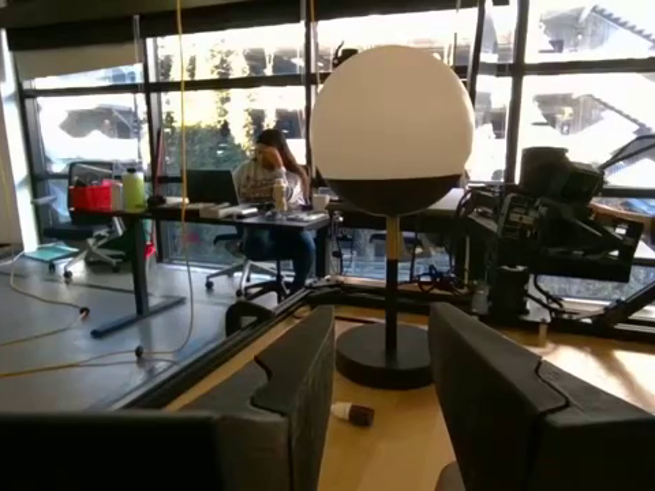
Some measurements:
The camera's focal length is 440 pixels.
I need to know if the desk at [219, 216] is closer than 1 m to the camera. No.
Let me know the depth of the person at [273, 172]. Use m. 2.65 m.
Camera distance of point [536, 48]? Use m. 2.80 m.
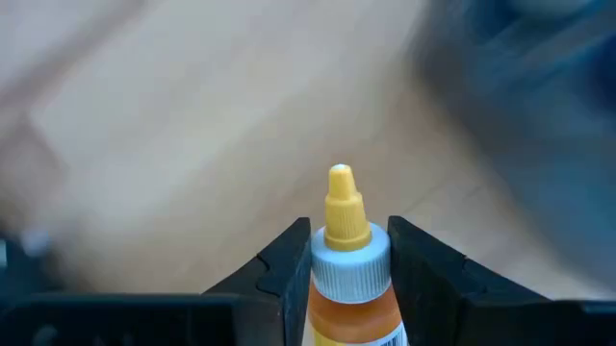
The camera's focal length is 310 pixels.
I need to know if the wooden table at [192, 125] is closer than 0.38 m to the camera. Yes.
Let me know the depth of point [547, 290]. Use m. 0.19 m.
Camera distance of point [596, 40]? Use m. 0.18 m.
